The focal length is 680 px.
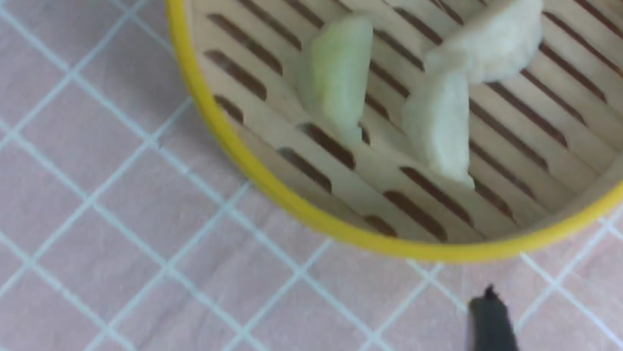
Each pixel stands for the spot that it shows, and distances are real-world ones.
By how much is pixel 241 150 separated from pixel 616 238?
0.192 m

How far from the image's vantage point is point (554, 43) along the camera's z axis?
299mm

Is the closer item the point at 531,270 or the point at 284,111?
the point at 284,111

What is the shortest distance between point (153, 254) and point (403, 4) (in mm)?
162

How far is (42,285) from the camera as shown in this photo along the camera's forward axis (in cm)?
32.2

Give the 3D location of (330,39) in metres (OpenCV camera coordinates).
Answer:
(0.008, -0.056, 0.282)

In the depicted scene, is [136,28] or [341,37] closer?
[341,37]

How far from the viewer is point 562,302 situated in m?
0.325

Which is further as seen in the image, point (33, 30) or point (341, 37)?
point (33, 30)

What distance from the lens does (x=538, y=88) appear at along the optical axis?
29.8cm

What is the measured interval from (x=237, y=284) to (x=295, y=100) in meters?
0.091

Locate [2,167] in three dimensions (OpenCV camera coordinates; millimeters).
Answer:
(-141, -4, 324)

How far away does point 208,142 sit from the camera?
0.324m

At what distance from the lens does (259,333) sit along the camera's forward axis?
322 millimetres

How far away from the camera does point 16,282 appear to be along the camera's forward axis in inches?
12.70

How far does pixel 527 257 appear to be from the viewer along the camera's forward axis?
0.327 metres

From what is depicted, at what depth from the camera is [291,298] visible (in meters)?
0.322

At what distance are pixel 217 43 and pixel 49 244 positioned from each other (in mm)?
121

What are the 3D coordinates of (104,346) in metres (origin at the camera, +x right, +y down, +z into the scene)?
(-0.095, 0.079, 0.322)
